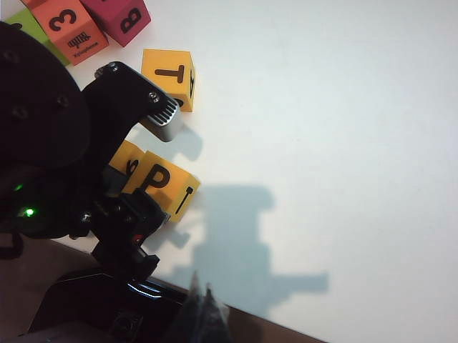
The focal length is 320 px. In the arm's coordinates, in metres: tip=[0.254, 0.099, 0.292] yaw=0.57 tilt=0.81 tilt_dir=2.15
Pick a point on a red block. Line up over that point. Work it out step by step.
Red block: pixel (122, 18)
Going straight down, the gripper lands at: (228, 266)
Gap right in the picture ~ -0.126 m
Gap up in the picture ~ 0.271 m
Picture right, in the arm's axes = (cos(yaw), sin(yaw)) = (cos(0.57), sin(0.57)) = (0.842, 0.540)
Picture up, in the arm's axes = (-sin(yaw), cos(yaw)) = (-0.540, 0.842)
Move = gap right * picture right + gap up * picture up = -0.126 * (0.842, 0.540) + 0.271 * (-0.540, 0.842) = (-0.252, 0.160) m
New position = tip + move = (0.254, 0.099) + (-0.252, 0.160) = (0.002, 0.259) m
Distance to move = sqrt((-0.252)**2 + 0.160**2) = 0.299 m
Lined up before moving (within 0.02 m)? 0.299 >= 0.02, so no
